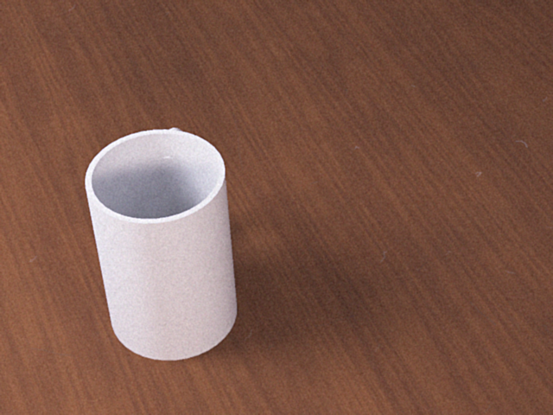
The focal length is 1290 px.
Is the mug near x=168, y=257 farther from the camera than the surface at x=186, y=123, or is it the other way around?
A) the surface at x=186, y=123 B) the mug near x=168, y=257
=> A
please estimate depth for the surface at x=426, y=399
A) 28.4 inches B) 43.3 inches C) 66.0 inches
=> A
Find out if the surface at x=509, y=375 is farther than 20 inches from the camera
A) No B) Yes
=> B
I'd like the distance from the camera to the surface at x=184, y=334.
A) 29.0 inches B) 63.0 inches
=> A
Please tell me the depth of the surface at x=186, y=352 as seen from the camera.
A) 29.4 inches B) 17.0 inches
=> A
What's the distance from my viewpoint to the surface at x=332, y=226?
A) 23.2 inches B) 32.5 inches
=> B
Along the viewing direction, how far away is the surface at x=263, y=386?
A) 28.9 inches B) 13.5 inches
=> A
